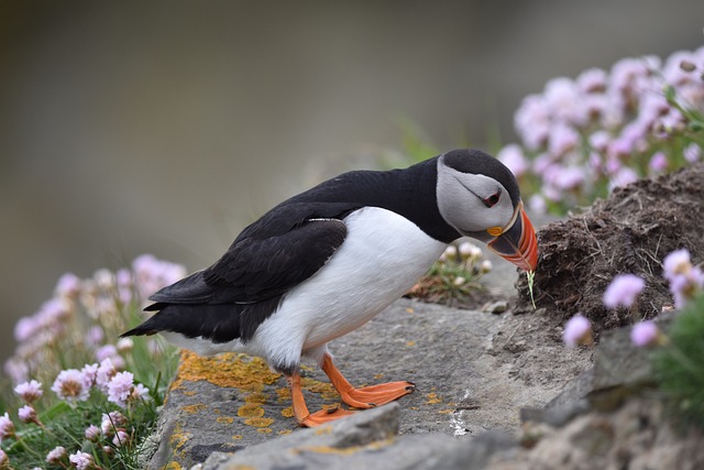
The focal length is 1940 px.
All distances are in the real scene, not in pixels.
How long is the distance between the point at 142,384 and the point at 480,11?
20800 millimetres

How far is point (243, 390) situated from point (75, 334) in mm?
3594

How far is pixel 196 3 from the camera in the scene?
104ft

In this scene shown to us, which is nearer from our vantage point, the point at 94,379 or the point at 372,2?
the point at 94,379

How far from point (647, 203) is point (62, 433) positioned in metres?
3.19

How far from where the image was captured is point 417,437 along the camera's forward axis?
21.0 ft

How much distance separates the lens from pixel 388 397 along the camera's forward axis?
9.00 m

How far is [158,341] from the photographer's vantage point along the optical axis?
1166cm

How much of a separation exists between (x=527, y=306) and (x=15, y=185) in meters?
20.2

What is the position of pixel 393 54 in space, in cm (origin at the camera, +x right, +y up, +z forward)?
(64, 280, 3005)

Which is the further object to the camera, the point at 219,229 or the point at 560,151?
the point at 219,229

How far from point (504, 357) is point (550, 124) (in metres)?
5.93

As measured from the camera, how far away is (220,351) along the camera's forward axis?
934cm

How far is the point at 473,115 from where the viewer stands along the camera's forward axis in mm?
27797

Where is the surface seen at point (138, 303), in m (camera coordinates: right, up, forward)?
(-1.41, -0.45, 12.72)

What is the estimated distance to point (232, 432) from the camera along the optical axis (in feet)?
27.9

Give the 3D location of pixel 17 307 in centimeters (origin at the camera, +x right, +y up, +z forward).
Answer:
(-429, -93, 2480)

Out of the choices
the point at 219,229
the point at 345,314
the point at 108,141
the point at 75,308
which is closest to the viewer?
the point at 345,314

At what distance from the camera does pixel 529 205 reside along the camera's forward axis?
14562 mm

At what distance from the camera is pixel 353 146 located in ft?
88.5

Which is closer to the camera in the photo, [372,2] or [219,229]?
[219,229]

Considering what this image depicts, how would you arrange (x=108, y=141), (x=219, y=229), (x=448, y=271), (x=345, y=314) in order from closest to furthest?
1. (x=345, y=314)
2. (x=448, y=271)
3. (x=219, y=229)
4. (x=108, y=141)

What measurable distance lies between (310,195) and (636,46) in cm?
1746
